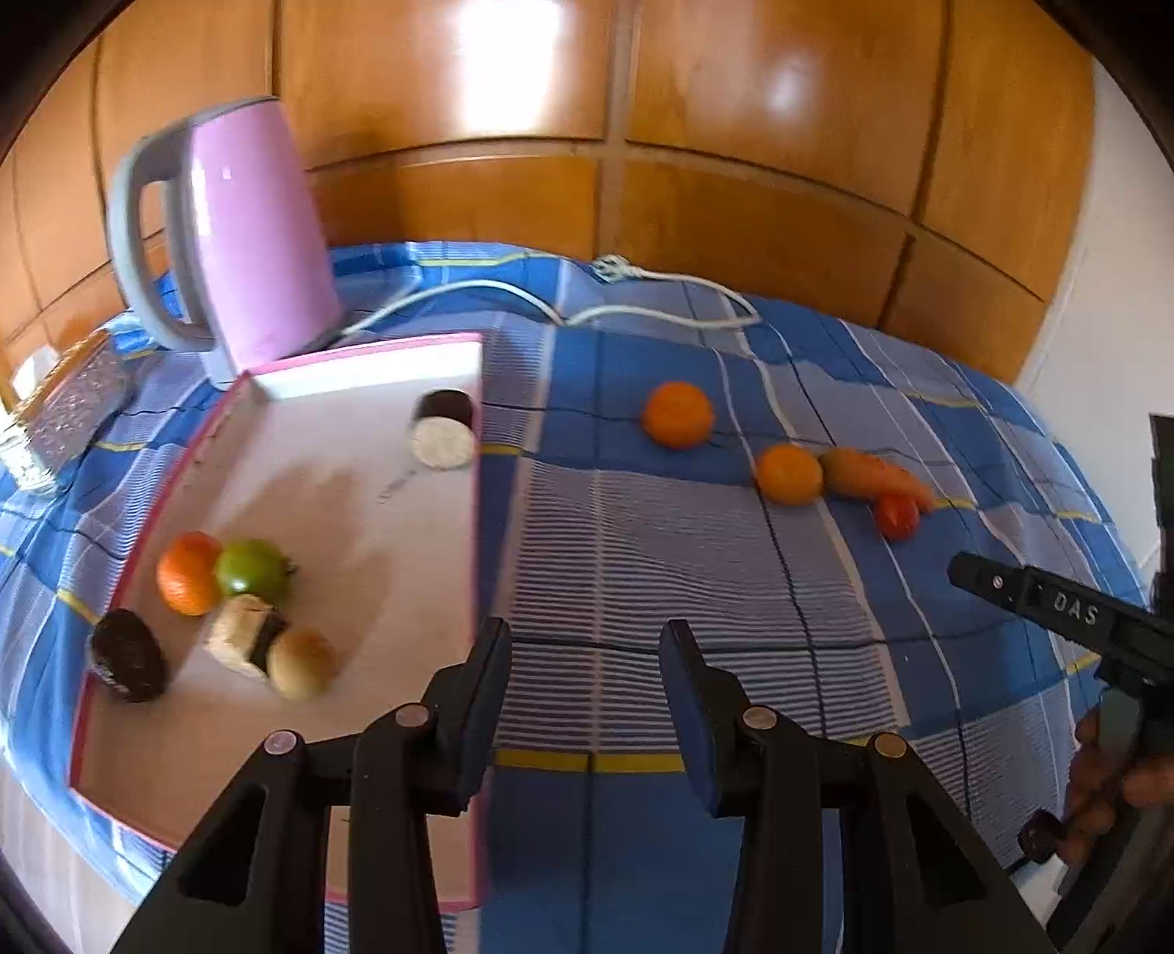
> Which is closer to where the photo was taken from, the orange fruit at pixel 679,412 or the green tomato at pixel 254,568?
The green tomato.
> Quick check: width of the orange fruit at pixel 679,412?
Approximately 4.1 centimeters.
